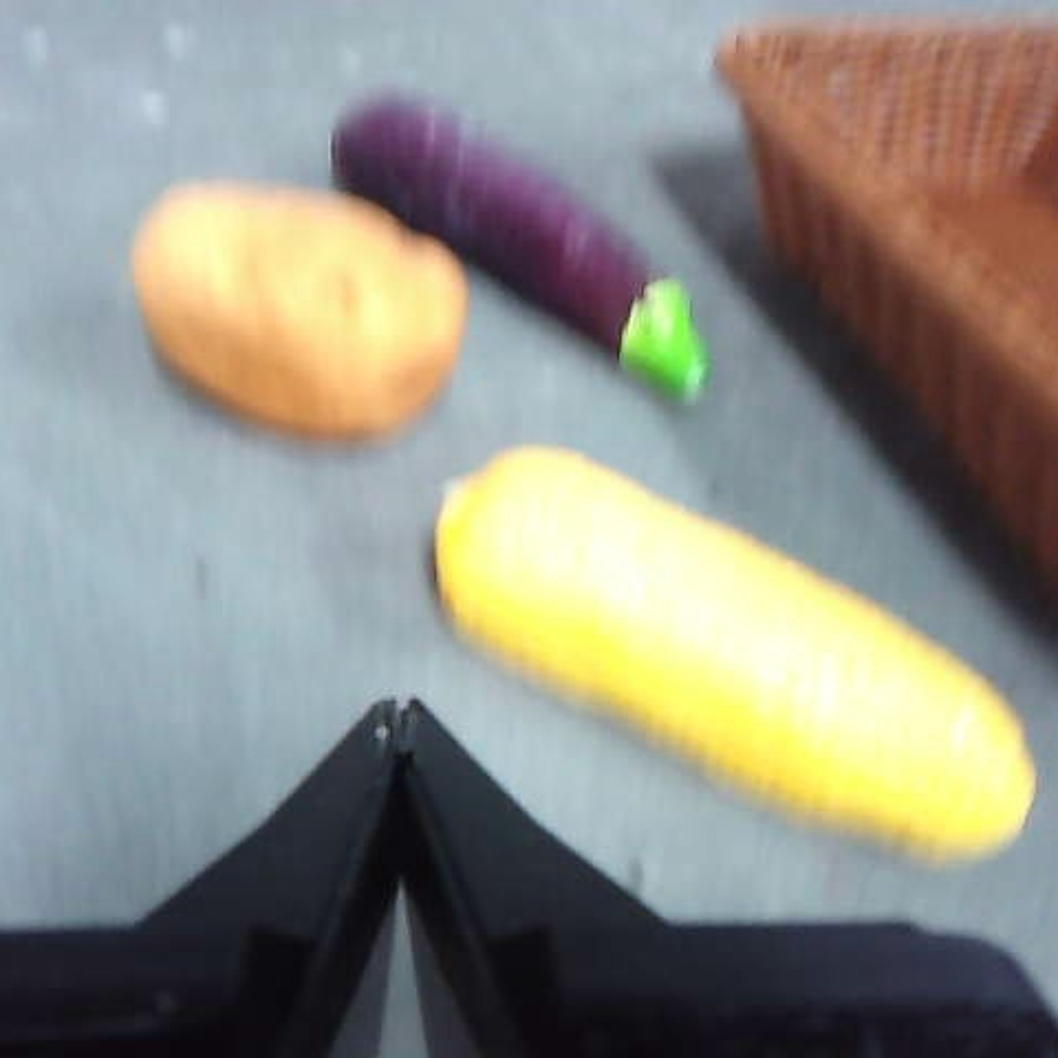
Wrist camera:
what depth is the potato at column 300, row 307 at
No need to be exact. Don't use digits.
Twenty-five centimetres.
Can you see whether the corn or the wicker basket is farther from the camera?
The wicker basket.
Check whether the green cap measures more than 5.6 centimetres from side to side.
No.
